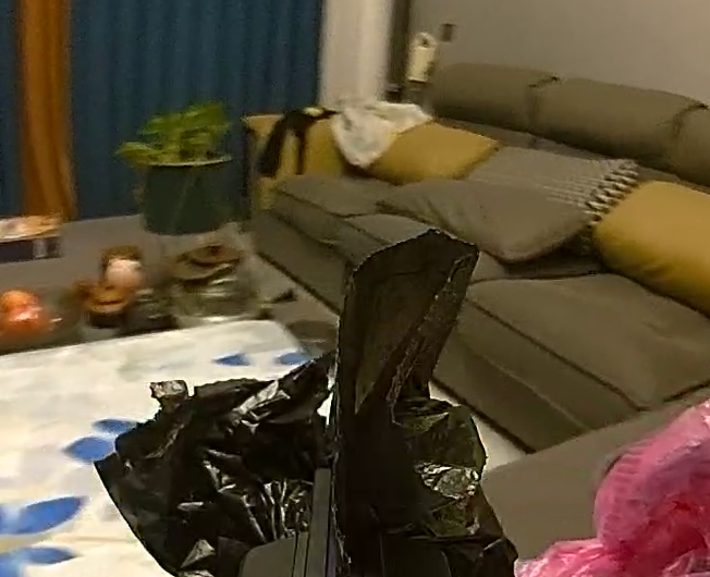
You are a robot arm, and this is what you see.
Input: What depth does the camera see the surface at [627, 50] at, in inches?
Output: 87.4 in.
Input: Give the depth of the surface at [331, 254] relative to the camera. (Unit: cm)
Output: 227.2 cm.
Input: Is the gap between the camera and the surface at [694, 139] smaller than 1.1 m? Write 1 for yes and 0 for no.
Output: 0
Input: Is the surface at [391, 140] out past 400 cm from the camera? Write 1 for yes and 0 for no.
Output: 0
